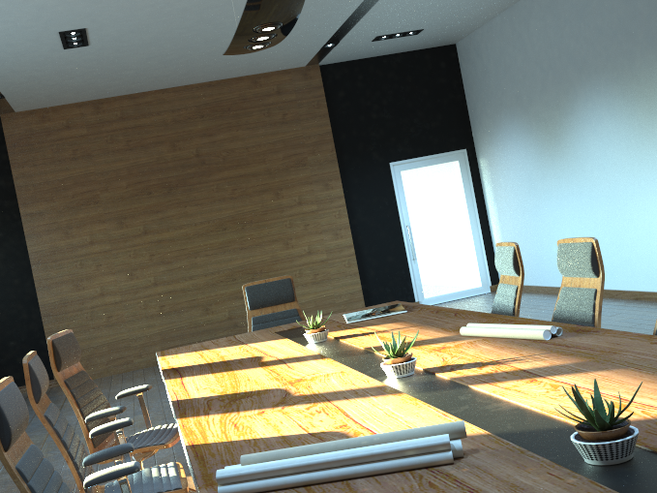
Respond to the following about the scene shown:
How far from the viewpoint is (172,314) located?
1171 cm

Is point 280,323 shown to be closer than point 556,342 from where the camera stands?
No

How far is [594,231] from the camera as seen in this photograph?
10126 millimetres

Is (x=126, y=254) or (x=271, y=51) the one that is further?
(x=126, y=254)

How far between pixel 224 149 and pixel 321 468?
10.1 meters

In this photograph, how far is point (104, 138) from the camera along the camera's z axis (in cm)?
1154

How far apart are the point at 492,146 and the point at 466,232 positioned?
4.45ft

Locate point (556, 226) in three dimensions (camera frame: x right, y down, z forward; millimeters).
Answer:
(2868, -253, 10956)

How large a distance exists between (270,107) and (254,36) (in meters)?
7.43

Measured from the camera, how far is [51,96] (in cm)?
1077

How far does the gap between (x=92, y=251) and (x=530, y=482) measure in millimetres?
10271

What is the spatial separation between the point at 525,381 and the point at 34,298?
9.68 meters

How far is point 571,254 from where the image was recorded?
459 cm

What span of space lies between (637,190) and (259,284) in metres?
4.68

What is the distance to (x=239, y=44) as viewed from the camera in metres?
4.85

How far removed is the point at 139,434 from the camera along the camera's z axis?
5108 mm

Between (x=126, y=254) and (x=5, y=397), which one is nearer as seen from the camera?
(x=5, y=397)

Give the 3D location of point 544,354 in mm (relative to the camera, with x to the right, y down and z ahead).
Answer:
(814, 410, 3276)

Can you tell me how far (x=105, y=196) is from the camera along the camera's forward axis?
1154cm

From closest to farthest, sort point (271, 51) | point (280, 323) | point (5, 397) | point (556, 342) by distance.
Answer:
1. point (5, 397)
2. point (556, 342)
3. point (280, 323)
4. point (271, 51)

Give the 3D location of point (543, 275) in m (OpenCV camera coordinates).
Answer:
(2.85, 0.39, 11.55)

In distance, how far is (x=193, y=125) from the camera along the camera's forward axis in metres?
11.8

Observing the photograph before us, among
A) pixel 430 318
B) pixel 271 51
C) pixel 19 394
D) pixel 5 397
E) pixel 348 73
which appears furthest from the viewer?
pixel 348 73
